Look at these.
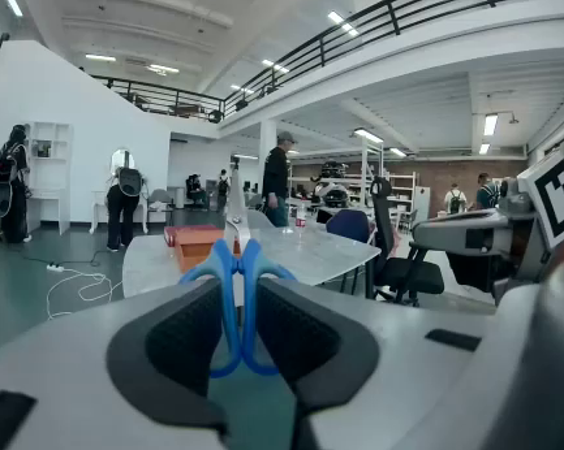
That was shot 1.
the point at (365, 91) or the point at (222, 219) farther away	the point at (222, 219)
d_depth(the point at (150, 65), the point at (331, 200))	6.1 feet
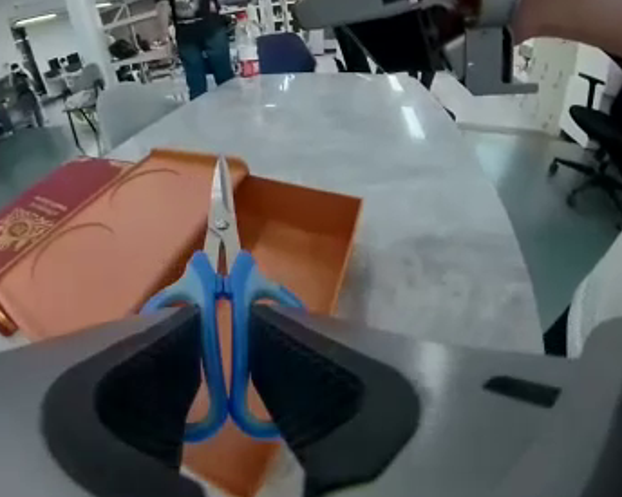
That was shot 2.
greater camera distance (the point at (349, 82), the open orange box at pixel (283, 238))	the point at (349, 82)
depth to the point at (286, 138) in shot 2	1.5 feet
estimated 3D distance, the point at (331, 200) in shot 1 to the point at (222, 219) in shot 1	10.3 feet
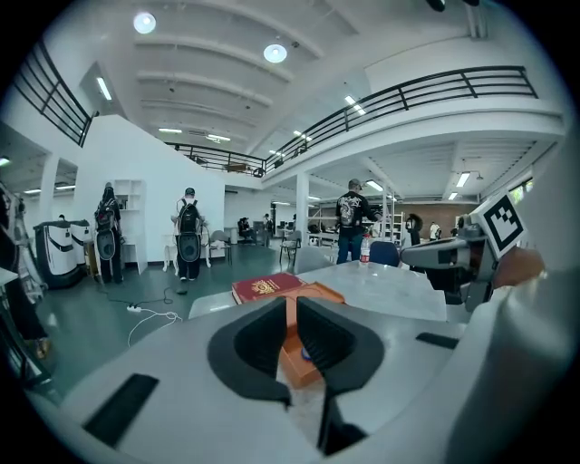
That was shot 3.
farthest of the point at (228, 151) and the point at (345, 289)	the point at (228, 151)
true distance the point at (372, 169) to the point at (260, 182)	13.1 feet
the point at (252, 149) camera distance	20.8 feet
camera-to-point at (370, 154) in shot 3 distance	7.1 feet
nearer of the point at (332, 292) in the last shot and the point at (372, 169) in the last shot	the point at (332, 292) in the last shot
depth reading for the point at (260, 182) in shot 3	17.1 feet
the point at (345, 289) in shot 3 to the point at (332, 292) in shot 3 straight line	0.7 feet
